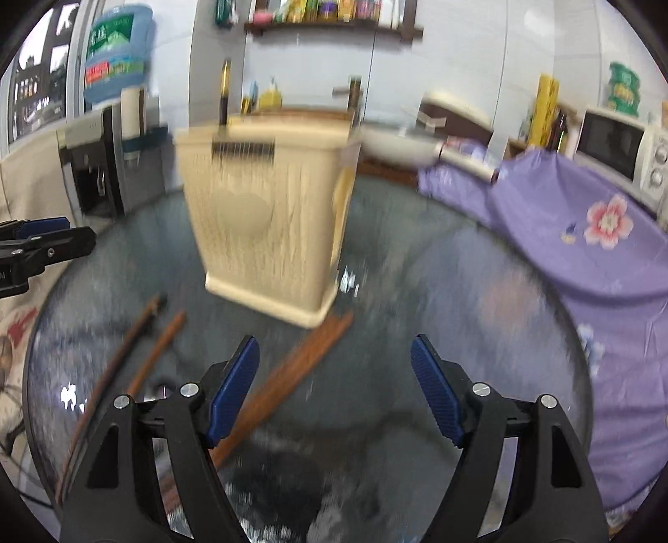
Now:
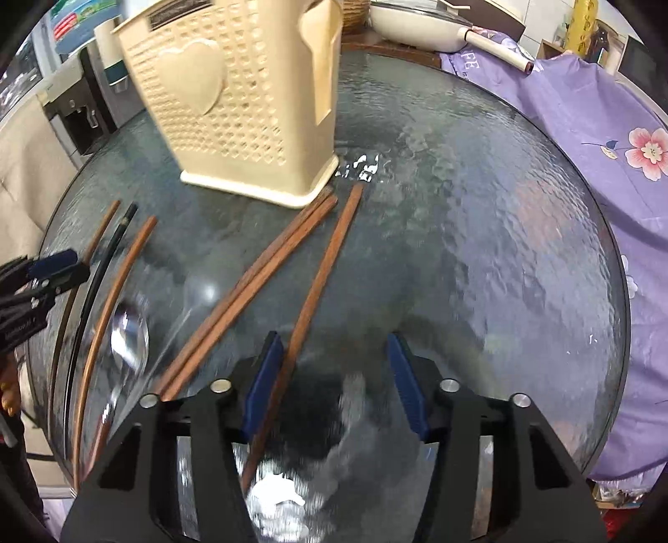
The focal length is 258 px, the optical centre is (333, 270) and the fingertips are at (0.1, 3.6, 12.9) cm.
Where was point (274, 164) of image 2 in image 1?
[296, 292]
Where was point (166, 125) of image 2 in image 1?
[205, 237]
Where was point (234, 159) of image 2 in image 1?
[262, 281]
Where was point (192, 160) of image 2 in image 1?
[221, 270]
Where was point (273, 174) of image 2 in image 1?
[293, 297]
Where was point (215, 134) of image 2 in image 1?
[249, 259]
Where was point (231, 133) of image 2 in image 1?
[263, 261]
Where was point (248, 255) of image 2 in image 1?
[267, 364]
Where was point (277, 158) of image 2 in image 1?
[299, 287]
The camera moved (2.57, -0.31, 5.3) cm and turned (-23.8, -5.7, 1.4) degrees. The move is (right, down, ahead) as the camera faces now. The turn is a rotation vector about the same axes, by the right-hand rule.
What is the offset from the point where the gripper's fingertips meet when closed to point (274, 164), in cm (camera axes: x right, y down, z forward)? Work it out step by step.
In image 1: (296, 292)
Lens distortion: too large to triangulate
Estimated depth: about 14.7 cm
Right of the camera: about -3.6 cm
Down from the camera: about -6.5 cm
Offset = (right, down, depth) - fingertips = (-3.6, -6.5, 14.7) - (0.1, 3.6, 12.9) = (-3.7, -10.1, 1.8) cm
Is that point where the fingertips would close? no
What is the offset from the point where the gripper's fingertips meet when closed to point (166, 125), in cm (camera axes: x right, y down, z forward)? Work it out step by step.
In image 1: (205, 237)
Lens distortion: too large to triangulate
Estimated depth: about 13.9 cm
Right of the camera: about -12.4 cm
Down from the camera: about -10.8 cm
Offset = (right, down, depth) - fingertips = (-12.4, -10.8, 13.9) - (0.1, 3.6, 12.9) = (-12.5, -14.4, 1.0) cm
Is that point where the fingertips would close? no
